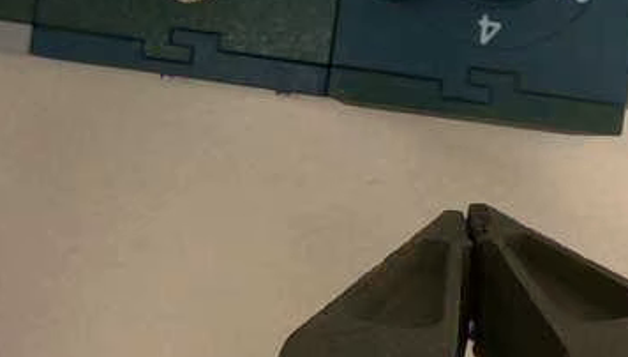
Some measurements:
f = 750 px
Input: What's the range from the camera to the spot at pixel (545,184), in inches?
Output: About 12.6 in.
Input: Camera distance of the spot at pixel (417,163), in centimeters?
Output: About 32.7 cm.
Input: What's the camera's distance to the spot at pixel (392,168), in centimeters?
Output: About 32.9 cm.
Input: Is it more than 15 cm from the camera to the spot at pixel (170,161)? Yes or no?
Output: Yes.
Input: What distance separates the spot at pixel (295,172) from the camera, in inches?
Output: About 13.1 in.
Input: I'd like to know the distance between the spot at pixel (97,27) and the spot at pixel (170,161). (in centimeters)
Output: About 9.4 cm.
